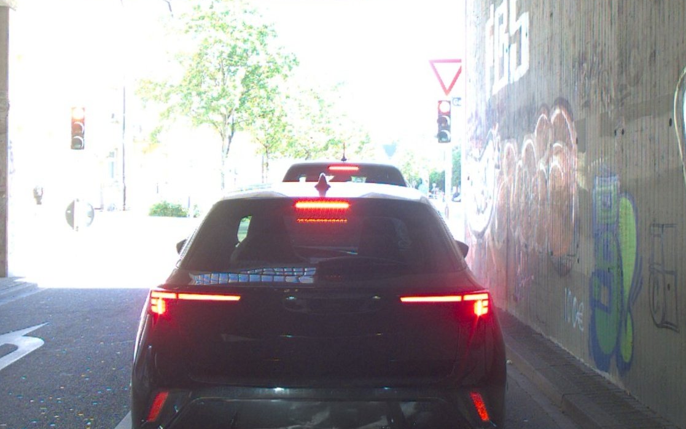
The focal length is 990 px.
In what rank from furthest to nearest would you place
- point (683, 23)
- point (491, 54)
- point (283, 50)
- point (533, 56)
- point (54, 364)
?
point (283, 50), point (491, 54), point (533, 56), point (54, 364), point (683, 23)

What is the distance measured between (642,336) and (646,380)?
0.29 m

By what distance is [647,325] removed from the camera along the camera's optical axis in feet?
22.6

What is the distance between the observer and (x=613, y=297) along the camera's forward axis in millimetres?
7683

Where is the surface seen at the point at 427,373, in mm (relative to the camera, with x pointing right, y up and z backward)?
(362, -649, -4263)

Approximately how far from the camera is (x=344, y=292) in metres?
4.23

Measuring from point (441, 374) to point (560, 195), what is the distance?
5.27m

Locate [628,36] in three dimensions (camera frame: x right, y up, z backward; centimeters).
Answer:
(209, 124, -718)

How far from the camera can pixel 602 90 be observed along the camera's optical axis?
7.92m

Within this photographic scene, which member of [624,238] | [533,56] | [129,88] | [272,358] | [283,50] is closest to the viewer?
[272,358]

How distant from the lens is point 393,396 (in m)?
4.30

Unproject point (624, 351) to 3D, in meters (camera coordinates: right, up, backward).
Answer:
(2.10, -0.97, -7.37)

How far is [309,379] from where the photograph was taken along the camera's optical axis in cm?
428

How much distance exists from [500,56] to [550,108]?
2982 mm

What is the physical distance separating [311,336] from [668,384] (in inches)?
121

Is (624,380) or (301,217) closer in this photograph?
(301,217)

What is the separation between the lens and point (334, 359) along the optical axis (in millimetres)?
4295

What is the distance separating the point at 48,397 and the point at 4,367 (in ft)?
4.60

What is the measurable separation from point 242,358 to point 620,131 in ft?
13.9

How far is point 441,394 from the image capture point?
4.46m

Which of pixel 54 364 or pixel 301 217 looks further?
pixel 54 364

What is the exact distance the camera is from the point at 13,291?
1383 cm

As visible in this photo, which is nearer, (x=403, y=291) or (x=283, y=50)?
(x=403, y=291)
